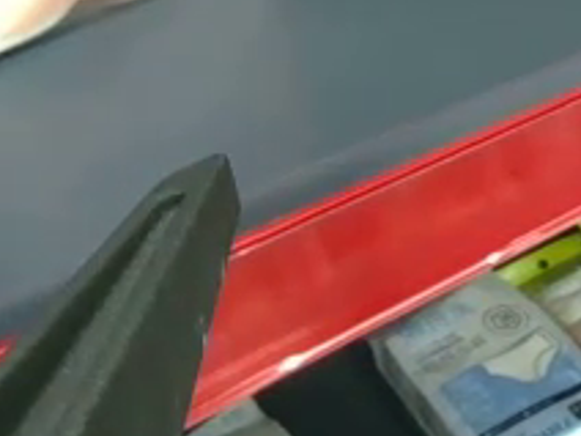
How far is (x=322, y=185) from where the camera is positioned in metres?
0.257

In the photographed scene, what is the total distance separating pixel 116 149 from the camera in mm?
284

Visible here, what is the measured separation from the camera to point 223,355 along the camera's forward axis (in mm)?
260

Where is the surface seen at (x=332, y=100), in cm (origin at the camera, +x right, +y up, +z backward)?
(1.4, 3.6, -28.2)

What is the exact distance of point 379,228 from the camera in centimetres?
26.4

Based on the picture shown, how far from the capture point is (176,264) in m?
0.121

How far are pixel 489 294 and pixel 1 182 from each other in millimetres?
515

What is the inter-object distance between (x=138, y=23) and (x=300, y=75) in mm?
76

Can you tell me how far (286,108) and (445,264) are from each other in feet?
0.222

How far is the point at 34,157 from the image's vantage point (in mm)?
290

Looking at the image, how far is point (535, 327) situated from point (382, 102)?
1.503 feet

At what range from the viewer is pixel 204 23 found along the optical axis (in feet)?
1.097

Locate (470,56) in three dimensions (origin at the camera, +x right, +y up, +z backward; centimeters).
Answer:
(5.7, 5.2, -28.5)

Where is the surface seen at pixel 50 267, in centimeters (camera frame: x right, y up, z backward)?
(-5.8, -1.3, -24.9)

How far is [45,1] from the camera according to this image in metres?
0.332

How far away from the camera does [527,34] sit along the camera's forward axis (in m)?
0.289

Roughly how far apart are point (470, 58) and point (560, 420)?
15.68 inches

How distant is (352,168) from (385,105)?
27 mm
